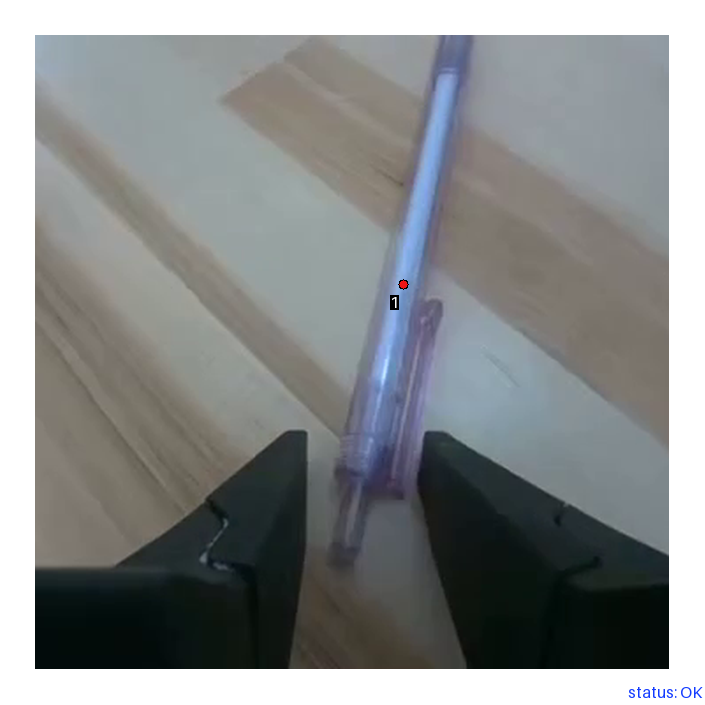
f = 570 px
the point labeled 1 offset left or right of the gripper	right 0.8 centimeters
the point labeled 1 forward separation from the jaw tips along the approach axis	2.0 centimeters
